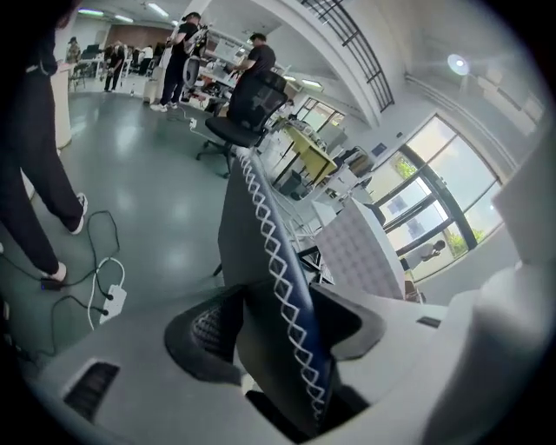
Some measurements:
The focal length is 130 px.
Taking depth into account, what's the distance between the point at 377,137 and the point at 300,325? Answer in a sentence.
Answer:
The point at 377,137 and the point at 300,325 are 5.15 m apart.
Is the point at 326,127 nearer the camera than the point at 357,147, or is it the reverse? Answer in a sentence.
Answer:
Between the point at 357,147 and the point at 326,127, the nearer to the camera turns out to be the point at 357,147.
From where this photo was taken, how far away is the point at 377,137? Answer in a sentence.
Answer:
Seen from the camera, the point at 377,137 lies at a depth of 3.12 m.
Which one is closer to the lens, the point at 325,148 or the point at 200,260, in this image? Answer in a sentence.
Answer:
The point at 325,148 and the point at 200,260 differ in depth, and the closer of them is the point at 200,260.
Tell me how far into the scene the point at 209,282 sits, measured from the camera. Answer in a sentence.
Answer:
From the viewpoint of this photo, the point at 209,282 is 0.72 m away.
The point at 325,148 from the point at 326,127, distance? Answer in a sentence.
Answer:
Measured point to point, the point at 325,148 and the point at 326,127 are 3.74 m apart.
How far away does the point at 300,325 sit from the point where this was shot? Answer in a sentence.
Answer:
The estimated depth of the point at 300,325 from the camera is 0.07 m.
